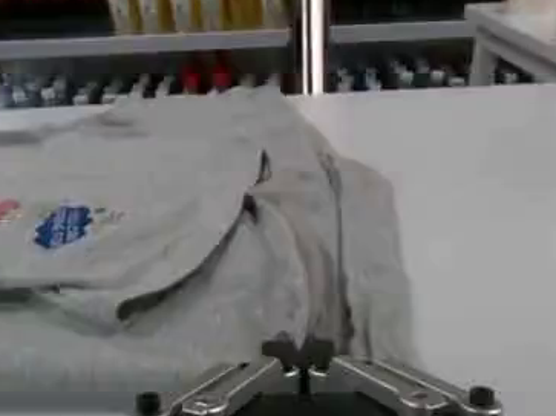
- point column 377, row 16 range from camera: 125 centimeters
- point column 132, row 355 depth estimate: 23 centimeters
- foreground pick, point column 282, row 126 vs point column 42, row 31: point column 282, row 126
